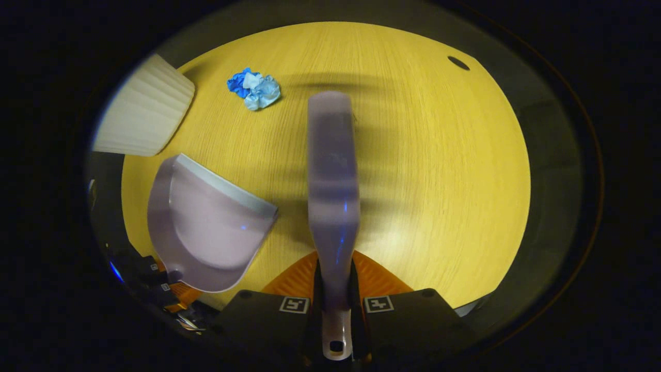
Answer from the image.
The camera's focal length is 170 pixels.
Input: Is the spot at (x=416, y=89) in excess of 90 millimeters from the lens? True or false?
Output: True.
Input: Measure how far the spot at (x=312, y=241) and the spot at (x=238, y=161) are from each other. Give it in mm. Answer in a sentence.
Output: The direct distance between the spot at (x=312, y=241) and the spot at (x=238, y=161) works out to 129 millimeters.
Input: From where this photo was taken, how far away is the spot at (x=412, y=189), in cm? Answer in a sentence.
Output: The z-distance from the camera to the spot at (x=412, y=189) is 15.6 centimeters.
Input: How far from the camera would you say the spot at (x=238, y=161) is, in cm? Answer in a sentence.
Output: The camera sees the spot at (x=238, y=161) at a depth of 16.3 centimeters.
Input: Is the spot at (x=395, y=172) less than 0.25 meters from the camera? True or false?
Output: True.
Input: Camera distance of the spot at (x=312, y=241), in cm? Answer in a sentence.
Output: In this image, the depth of the spot at (x=312, y=241) is roughly 16.2 centimeters.
